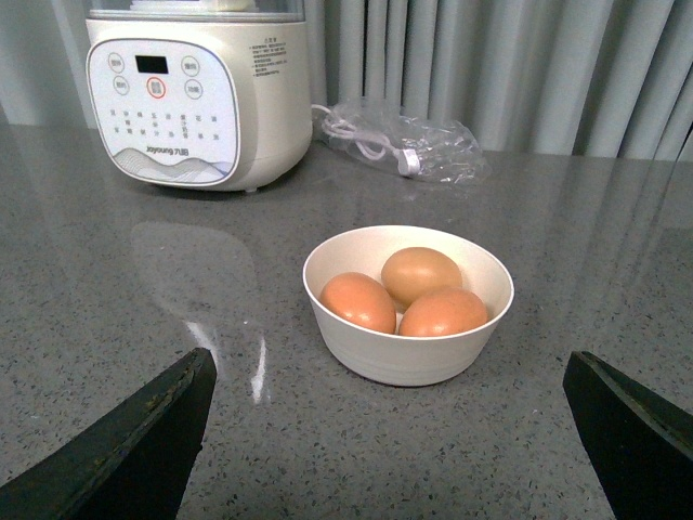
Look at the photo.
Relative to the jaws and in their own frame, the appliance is 140 millimetres to the left, 13 millimetres up and 332 millimetres forward.
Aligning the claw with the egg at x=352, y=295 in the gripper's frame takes 5 millimetres to the left and 65 millimetres down.
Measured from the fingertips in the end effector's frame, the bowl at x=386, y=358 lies 11 millimetres to the right, 80 millimetres down and 90 millimetres forward.
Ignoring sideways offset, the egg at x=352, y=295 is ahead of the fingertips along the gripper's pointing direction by 124 millimetres.
